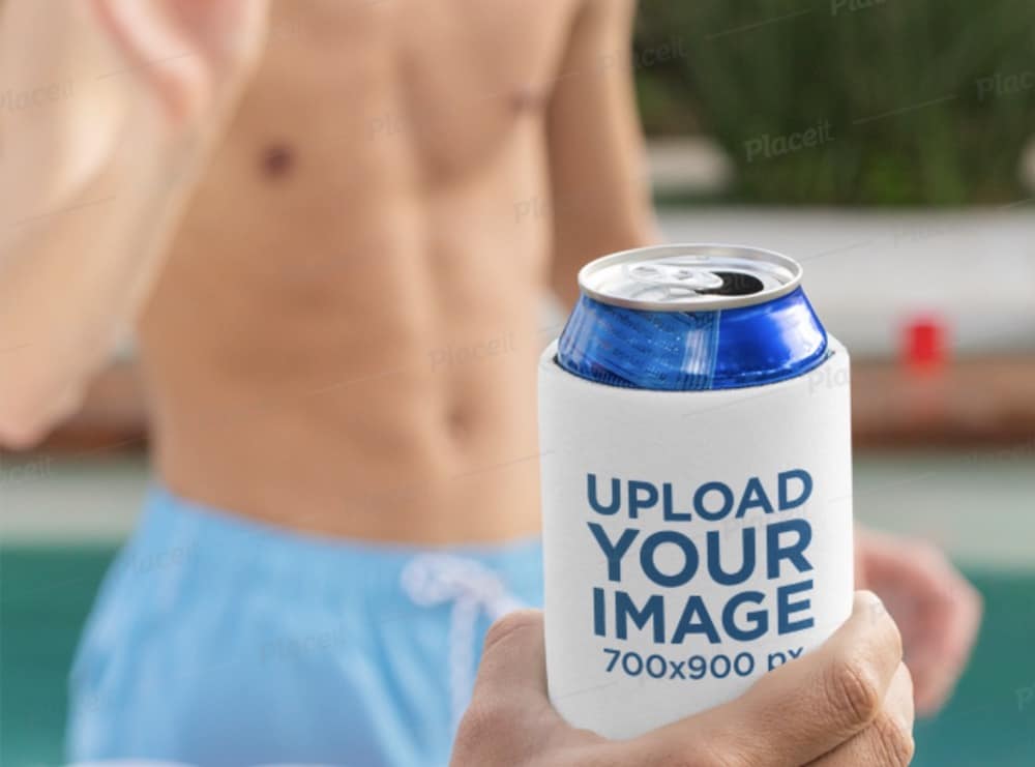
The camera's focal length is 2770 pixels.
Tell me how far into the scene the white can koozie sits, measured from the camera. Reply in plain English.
I'd estimate 64.6 centimeters.
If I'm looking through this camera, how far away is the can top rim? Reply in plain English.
Around 65.5 centimeters.
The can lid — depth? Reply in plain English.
About 67.8 centimeters from the camera.
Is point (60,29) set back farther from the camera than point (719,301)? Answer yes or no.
Yes
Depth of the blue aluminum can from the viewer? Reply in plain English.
Close to 65.3 centimeters.
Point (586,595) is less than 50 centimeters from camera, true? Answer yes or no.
No
